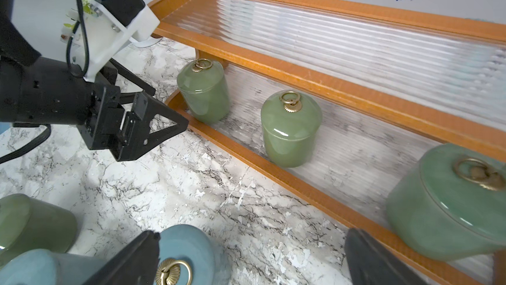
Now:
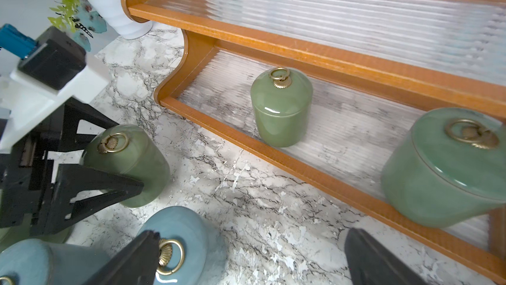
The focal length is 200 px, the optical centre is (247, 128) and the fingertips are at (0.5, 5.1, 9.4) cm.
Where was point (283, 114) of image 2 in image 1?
[292, 137]
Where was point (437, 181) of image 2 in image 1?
[443, 216]
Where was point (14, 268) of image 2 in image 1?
[23, 279]
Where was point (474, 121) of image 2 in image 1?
[481, 161]
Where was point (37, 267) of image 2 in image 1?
[45, 279]
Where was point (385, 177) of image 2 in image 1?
[391, 205]
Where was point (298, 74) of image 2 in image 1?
[308, 98]
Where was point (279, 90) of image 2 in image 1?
[289, 114]
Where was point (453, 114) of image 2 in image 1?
[461, 151]
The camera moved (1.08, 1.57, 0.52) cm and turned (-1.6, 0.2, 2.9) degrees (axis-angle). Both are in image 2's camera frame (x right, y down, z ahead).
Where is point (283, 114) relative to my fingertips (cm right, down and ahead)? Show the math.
In image 1: (292, 137)
Lens distortion: small, but non-square pixels can throw off triangulation
Depth by eye ≈ 22.1 cm
Right of the camera = (x - centre x) · depth / focal length = (283 - 247) · 22.1 / 200 = 4.0 cm
Down from the camera = (y - centre y) · depth / focal length = (114 - 128) · 22.1 / 200 = -1.5 cm
Offset = (right, down, depth) - fingertips = (4.0, -1.5, 22.1) - (0.5, 5.1, 9.4) = (3.5, -6.6, 12.7) cm
Between the fingers? no
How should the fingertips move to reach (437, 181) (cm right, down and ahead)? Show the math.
In image 1: (443, 216)
Lens distortion: small
Corrected for the turn = (443, 216) rotated by (1.6, -0.2, -2.9) degrees = (443, 199)
Parallax in y = 199 - 181 = 18 px
Pixels from centre = 199 - 128 = 71 px
Depth = (focal length · move down - pixels from centre · move ahead) / parallax = (200 · 1.57 - 71 · 0.52) / 18 = (314 - 36.92) / 18 = 277.08 / 18 = 15.4 cm
Right of the camera ≈ 14.7 cm
Down from the camera ≈ 3.8 cm
Offset = (right, down, depth) - fingertips = (14.7, 3.8, 15.4) - (0.5, 5.1, 9.4) = (14.2, -1.3, 6.0) cm
Between the fingers? no
